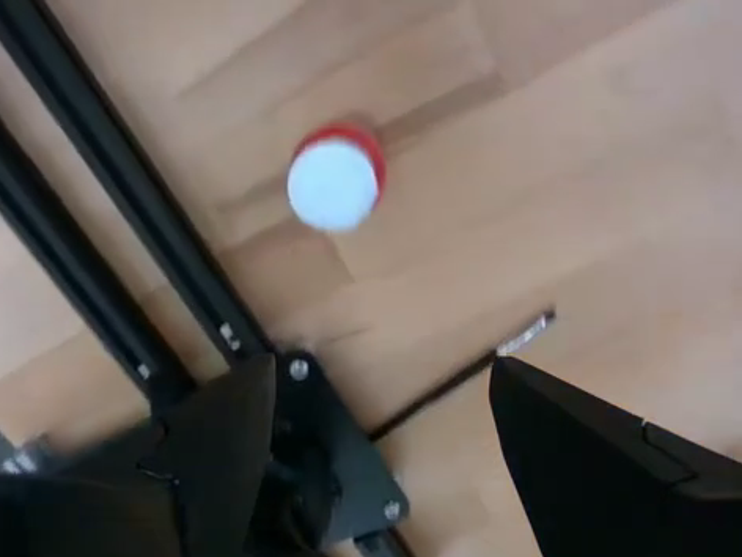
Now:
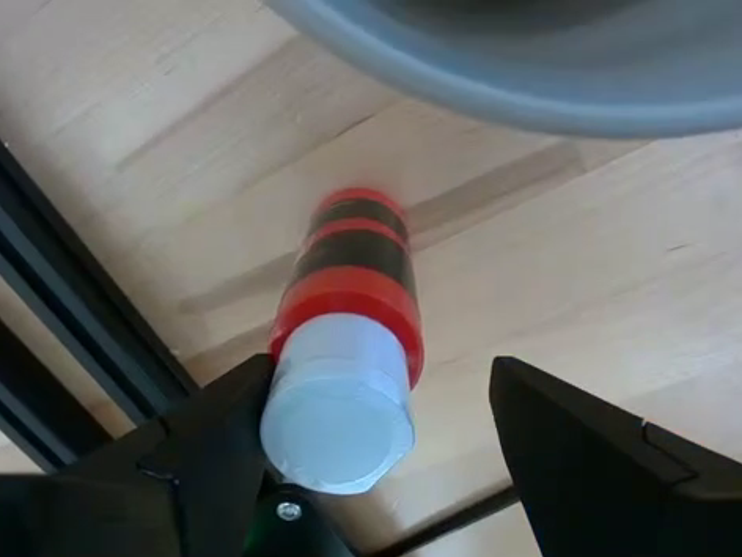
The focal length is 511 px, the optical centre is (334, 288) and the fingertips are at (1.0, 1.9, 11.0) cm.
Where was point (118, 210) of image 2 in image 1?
[175, 129]
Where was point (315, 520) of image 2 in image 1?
[322, 387]
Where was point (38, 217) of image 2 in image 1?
[118, 132]
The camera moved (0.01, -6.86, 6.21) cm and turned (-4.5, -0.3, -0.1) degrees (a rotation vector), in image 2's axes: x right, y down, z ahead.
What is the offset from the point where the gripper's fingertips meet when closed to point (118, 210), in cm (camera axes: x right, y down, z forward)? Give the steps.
Same point in image 1: (175, 129)
Lens distortion: small
Corrected for the turn = (175, 129) rotated by (4.5, 0.3, 0.1) degrees = (174, 84)
Disparity in y = 84 - 210 = -126 px
Pixels from centre = 84 - 288 = -204 px
Depth = (focal length * move down - pixels from centre * move ahead) / disparity = (511 * (-6.86) - (-204) * 6.21) / (-126) = (-3505.46 - (-1266.84)) / (-126) = -2238.62 / (-126) = 17.8 cm
Right of the camera = (x - centre x) * depth / focal length = (118 - 334) * 17.8 / 511 = -7.5 cm
Down from the camera = (y - centre y) * depth / focal length = (210 - 288) * 17.8 / 511 = -2.7 cm
From the fingertips = (right, down, depth) - fingertips = (-7.5, -2.7, 17.8) - (1.0, 1.9, 11.0) = (-8.5, -4.6, 6.8) cm
Would the fingertips close on that exact spot? no
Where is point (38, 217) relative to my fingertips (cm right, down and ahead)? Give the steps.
Same point in image 1: (118, 132)
Lens distortion: small
Corrected for the turn = (118, 132) rotated by (4.5, 0.3, 0.1) degrees = (116, 87)
Disparity in y = 87 - 217 = -130 px
Pixels from centre = 87 - 288 = -201 px
Depth = (focal length * move down - pixels from centre * move ahead) / disparity = (511 * (-6.86) - (-201) * 6.21) / (-130) = (-3505.46 - (-1248.21)) / (-130) = -2257.25 / (-130) = 17.4 cm
Right of the camera = (x - centre x) * depth / focal length = (38 - 334) * 17.4 / 511 = -10.1 cm
Down from the camera = (y - centre y) * depth / focal length = (217 - 288) * 17.4 / 511 = -2.4 cm
From the fingertips = (right, down, depth) - fingertips = (-10.1, -2.4, 17.4) - (1.0, 1.9, 11.0) = (-11.1, -4.3, 6.4) cm
Would the fingertips close on that exact spot? no
